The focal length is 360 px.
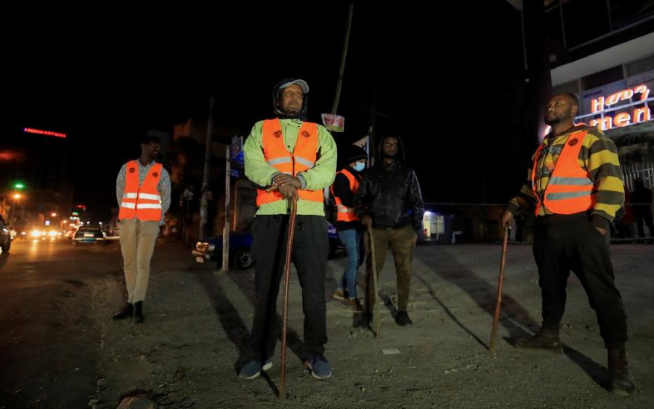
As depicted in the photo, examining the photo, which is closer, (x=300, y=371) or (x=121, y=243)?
(x=300, y=371)

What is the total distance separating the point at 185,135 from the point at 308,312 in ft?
90.9

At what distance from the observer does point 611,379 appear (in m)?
2.26

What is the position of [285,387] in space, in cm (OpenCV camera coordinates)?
(-26, 115, 228)

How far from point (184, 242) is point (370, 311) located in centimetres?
2385

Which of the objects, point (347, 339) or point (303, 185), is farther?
point (347, 339)

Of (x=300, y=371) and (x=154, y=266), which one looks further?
(x=154, y=266)

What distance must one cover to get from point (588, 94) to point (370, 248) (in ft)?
54.8

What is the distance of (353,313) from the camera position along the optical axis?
444cm

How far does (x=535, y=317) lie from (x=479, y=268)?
312cm

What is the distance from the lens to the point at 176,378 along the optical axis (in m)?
2.53

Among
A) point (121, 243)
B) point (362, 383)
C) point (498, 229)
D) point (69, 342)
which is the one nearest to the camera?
point (362, 383)

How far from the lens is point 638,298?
429 cm

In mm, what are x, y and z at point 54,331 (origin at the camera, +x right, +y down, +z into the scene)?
(-2753, 1276, 3711)

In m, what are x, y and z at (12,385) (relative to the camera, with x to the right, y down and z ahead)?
(-2.13, 1.22, 2.49)

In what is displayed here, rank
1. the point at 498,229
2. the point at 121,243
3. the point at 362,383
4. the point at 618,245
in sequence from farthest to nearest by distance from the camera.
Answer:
the point at 498,229
the point at 618,245
the point at 121,243
the point at 362,383

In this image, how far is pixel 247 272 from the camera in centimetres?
850

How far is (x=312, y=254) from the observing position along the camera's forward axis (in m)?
2.63

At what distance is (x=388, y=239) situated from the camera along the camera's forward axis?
13.1 feet

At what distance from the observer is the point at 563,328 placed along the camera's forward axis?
351cm

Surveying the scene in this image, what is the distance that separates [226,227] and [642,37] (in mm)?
16571

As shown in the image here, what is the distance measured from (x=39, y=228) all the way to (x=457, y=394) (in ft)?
258

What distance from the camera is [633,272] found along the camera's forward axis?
555 centimetres
